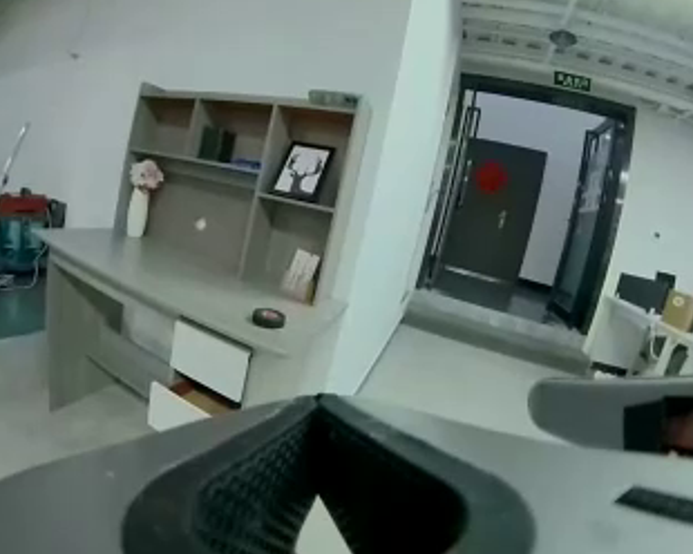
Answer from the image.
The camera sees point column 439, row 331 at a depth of 331.1 cm.
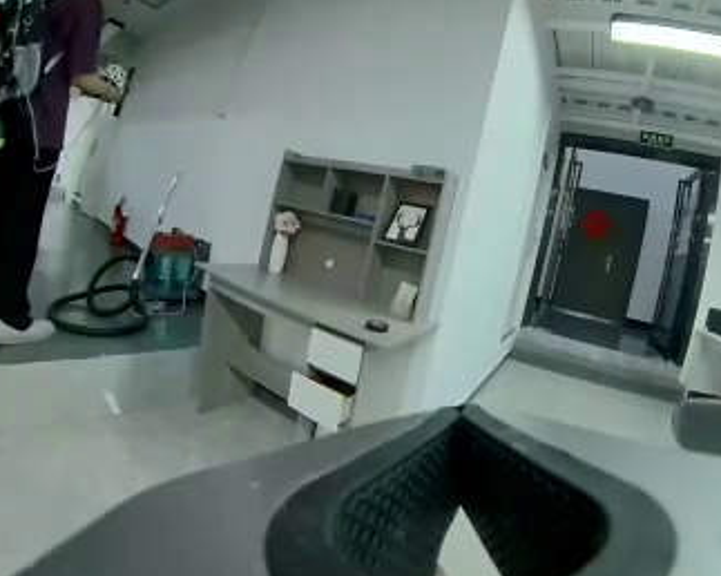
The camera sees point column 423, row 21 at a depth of 134.9 cm.
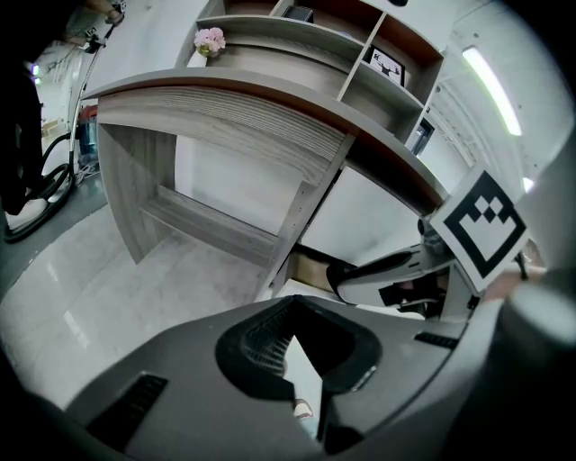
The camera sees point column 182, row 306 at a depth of 44.4 cm.
